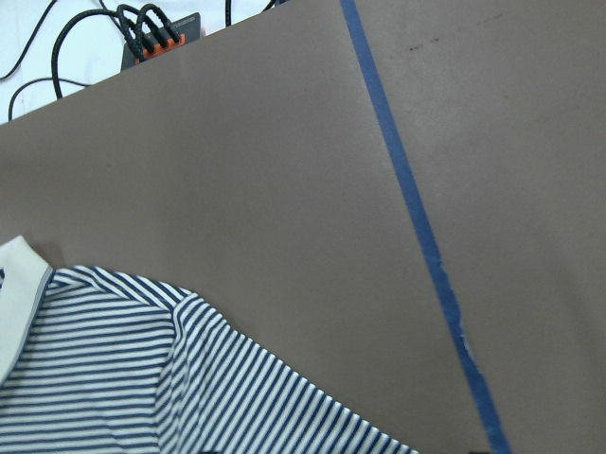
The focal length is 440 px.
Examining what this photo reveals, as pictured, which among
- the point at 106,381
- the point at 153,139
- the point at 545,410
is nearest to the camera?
the point at 545,410

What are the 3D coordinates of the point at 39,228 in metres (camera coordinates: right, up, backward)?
(-0.214, -0.002, -0.353)

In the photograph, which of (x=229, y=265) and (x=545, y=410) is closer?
(x=545, y=410)

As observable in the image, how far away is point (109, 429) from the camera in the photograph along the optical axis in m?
0.29

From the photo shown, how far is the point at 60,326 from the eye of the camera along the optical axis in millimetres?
325

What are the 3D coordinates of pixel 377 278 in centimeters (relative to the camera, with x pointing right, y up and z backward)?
(4.6, -3.4, -27.8)

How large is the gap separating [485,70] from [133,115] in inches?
10.49

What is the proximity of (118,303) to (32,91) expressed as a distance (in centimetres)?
36.3

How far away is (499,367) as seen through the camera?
0.820ft

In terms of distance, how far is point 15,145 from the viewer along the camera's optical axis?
377 mm

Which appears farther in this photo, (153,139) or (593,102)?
(153,139)

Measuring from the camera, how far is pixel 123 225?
33.4cm

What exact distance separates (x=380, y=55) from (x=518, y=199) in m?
0.14

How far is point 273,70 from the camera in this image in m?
0.33

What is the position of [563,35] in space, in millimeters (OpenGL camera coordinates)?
(168, 123, -282)

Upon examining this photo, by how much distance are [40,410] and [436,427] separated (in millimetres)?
273

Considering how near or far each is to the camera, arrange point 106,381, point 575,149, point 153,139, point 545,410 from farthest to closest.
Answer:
point 153,139 > point 106,381 > point 575,149 > point 545,410

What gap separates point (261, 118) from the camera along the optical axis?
0.32m

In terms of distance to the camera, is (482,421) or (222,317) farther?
(222,317)

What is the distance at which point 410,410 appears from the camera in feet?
0.84

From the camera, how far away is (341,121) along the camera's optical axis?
0.31 meters

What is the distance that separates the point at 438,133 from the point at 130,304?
0.802 ft

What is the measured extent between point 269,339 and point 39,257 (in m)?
0.19
